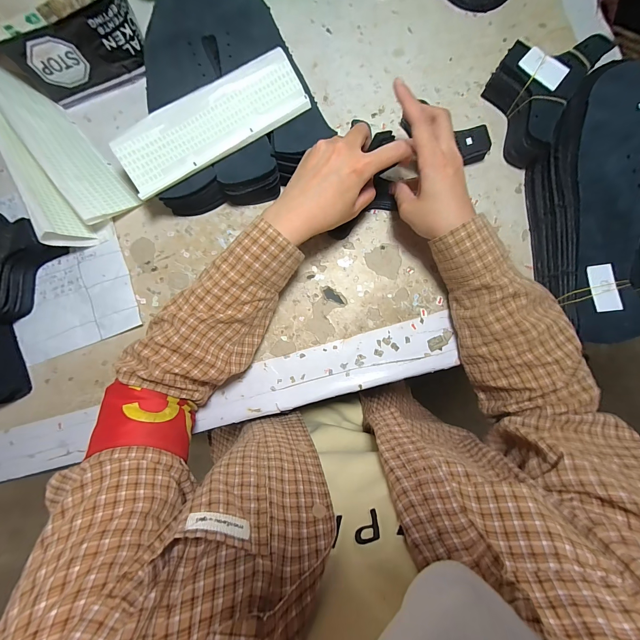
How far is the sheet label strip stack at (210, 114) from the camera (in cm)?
31.2
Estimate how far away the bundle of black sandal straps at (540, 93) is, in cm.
33.8
